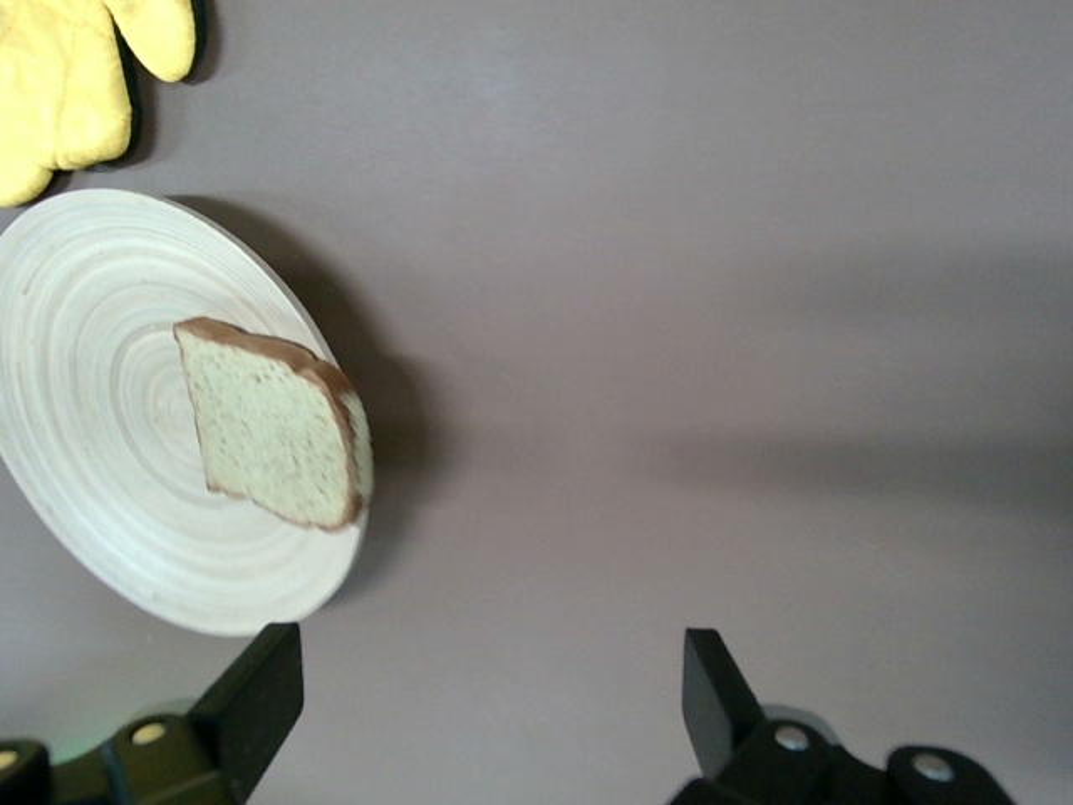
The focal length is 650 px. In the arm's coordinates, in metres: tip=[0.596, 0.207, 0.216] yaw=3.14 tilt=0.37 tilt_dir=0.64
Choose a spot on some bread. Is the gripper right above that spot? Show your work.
Bread: at (280, 423)
Going straight down, the gripper lands at: (629, 395)
Gap right in the picture ≈ -0.191 m
Gap up in the picture ≈ -0.018 m
Picture right, in the arm's axes = (cos(yaw), sin(yaw)) = (cos(3.14), sin(3.14)) = (-1.000, 0.002)
Picture up, in the arm's axes = (-sin(yaw), cos(yaw)) = (-0.002, -1.000)
Move = gap right × picture right + gap up × picture up = -0.191 × (-1.000, 0.002) + (-0.018) × (-0.002, -1.000) = (0.191, 0.018) m
Goal = tip + move = (0.596, 0.207) + (0.191, 0.018) = (0.787, 0.225) m
Distance to move = √(0.191² + 0.018²) = 0.192 m
Lined up (within 0.02 m)? 0.192 ≥ 0.02, so no
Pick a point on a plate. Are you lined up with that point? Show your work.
Plate: at (103, 267)
Going straight down, the gripper lands at: (629, 395)
Gap right in the picture ≈ -0.322 m
Gap up in the picture ≈ 0.064 m
Picture right, in the arm's axes = (cos(yaw), sin(yaw)) = (cos(3.14), sin(3.14)) = (-1.000, 0.002)
Picture up, in the arm's axes = (-sin(yaw), cos(yaw)) = (-0.002, -1.000)
Move = gap right × picture right + gap up × picture up = -0.322 × (-1.000, 0.002) + 0.064 × (-0.002, -1.000) = (0.322, -0.065) m
Goal = tip + move = (0.596, 0.207) + (0.322, -0.065) = (0.918, 0.142) m
Distance to move = √(0.322² + (-0.065)²) = 0.328 m
Lined up (within 0.02 m)? 0.328 ≥ 0.02, so no
